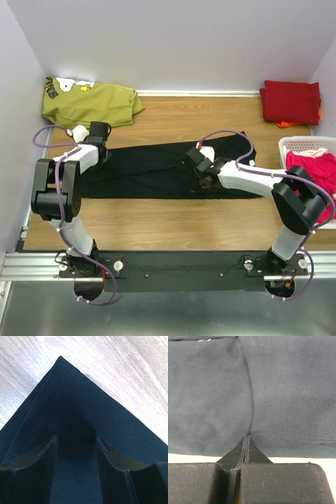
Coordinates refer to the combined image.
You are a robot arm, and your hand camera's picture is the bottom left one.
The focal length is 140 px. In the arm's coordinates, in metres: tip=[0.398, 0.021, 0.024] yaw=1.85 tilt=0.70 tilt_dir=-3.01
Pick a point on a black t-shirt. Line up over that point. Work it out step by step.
Black t-shirt: at (74, 399)
Where the gripper would land: (75, 436)
Error right in the image: about -0.001 m
Error up in the image: about 0.042 m
Image right, in the arm's axes = (cos(yaw), sin(yaw)) = (cos(1.85), sin(1.85)) = (-0.276, 0.961)
Image up, in the arm's axes = (-sin(yaw), cos(yaw)) = (-0.961, -0.276)
Move = error right * image right + error up * image up = -0.001 * (-0.276, 0.961) + 0.042 * (-0.961, -0.276) = (-0.040, -0.013) m
New position = tip + move = (0.398, 0.021) + (-0.040, -0.013) = (0.358, 0.008) m
Length of the move = sqrt((-0.040)^2 + (-0.013)^2) = 0.042 m
Lined up already (within 0.02 m)? 0.042 >= 0.02, so no
